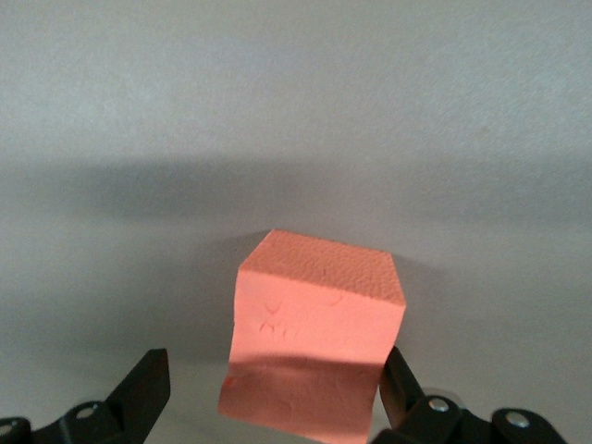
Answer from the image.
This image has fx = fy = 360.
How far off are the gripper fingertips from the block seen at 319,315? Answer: 4.7 cm
